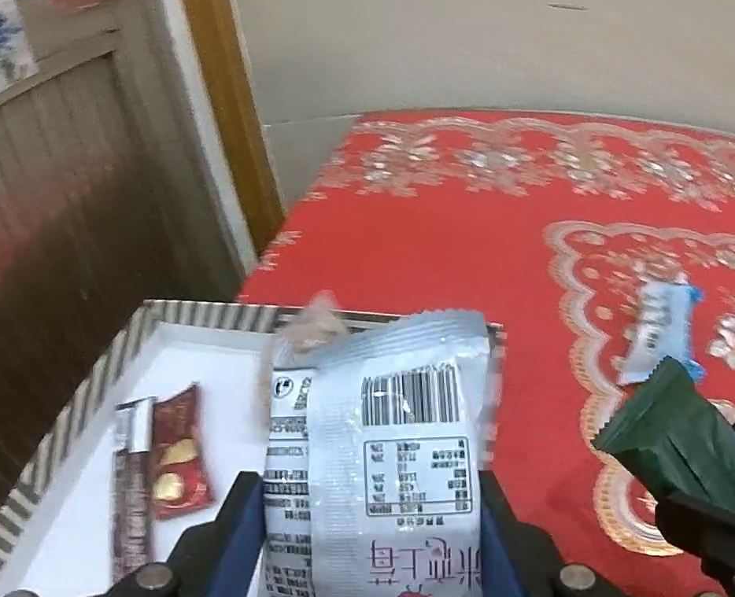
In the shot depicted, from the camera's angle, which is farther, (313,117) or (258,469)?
(313,117)

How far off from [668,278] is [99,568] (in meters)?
0.410

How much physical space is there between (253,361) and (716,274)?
351 millimetres

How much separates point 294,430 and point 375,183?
389 millimetres

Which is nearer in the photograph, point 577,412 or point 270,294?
point 577,412

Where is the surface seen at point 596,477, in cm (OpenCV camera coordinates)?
(11.1, 8.3, 20.2)

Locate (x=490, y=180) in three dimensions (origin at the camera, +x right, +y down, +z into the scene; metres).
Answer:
(0.119, -0.117, 0.452)

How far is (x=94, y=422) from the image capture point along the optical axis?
0.248 metres

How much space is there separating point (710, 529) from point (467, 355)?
0.088 meters

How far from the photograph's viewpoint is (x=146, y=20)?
1.607 feet

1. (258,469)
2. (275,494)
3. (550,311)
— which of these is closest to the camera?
(275,494)

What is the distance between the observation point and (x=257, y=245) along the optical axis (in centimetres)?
75.8

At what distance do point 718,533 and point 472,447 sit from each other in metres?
0.078

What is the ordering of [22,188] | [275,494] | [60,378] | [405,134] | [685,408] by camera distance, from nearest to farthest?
[275,494], [685,408], [22,188], [60,378], [405,134]

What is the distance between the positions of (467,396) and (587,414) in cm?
15.9

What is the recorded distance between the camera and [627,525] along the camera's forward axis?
179 millimetres

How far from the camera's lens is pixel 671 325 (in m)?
0.234

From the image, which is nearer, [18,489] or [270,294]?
[18,489]

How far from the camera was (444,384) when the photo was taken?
0.356 feet

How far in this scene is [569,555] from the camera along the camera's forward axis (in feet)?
0.572

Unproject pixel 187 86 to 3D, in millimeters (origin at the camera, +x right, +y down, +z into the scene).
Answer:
(-238, -292, 578)

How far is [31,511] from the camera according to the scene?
0.194 metres

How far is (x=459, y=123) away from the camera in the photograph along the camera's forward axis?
1.934 ft
